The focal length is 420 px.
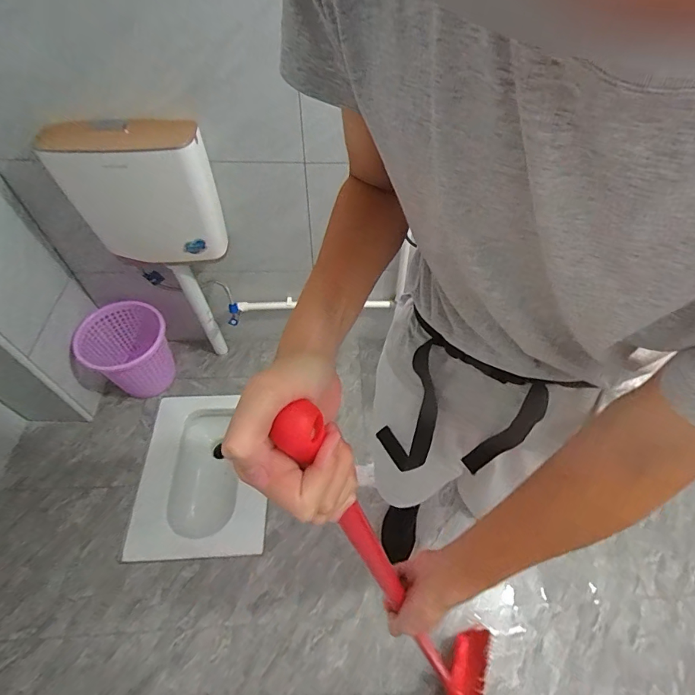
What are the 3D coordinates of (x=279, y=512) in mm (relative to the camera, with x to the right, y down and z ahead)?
(-214, 528, 1378)

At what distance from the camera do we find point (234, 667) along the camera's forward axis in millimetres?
1143

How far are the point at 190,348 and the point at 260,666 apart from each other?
1055mm

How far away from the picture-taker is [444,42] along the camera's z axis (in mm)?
211

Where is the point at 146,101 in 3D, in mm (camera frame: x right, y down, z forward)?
(-474, -583, 1005)

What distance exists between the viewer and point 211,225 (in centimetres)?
117.6

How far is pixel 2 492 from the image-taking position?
4.505 ft

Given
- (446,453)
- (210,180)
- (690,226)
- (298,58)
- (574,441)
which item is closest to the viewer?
(690,226)

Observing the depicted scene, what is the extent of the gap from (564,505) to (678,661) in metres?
1.28

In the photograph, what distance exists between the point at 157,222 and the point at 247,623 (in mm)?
1104

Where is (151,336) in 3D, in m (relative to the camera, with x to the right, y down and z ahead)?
(-0.676, -0.039, 1.488)

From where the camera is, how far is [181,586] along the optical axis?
1.24m

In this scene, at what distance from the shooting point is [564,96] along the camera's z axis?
0.18 meters

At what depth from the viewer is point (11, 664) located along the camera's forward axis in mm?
1134

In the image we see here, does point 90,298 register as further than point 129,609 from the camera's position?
Yes

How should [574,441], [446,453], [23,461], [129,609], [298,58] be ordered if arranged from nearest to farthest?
1. [298,58]
2. [574,441]
3. [446,453]
4. [129,609]
5. [23,461]

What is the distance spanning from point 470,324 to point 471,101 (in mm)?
206

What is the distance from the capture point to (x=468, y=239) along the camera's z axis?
0.28 m

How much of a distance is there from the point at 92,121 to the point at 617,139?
3.728ft

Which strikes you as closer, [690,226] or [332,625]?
[690,226]

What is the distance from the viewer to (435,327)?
0.46m

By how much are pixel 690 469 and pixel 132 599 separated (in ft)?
4.59

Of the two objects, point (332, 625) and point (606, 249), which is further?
point (332, 625)
